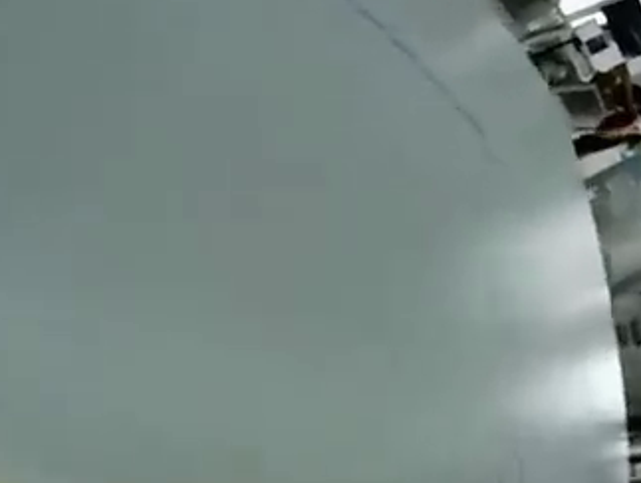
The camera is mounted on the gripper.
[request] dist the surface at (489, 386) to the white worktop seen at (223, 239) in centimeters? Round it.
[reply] 19
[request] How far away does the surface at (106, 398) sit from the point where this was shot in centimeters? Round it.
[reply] 11
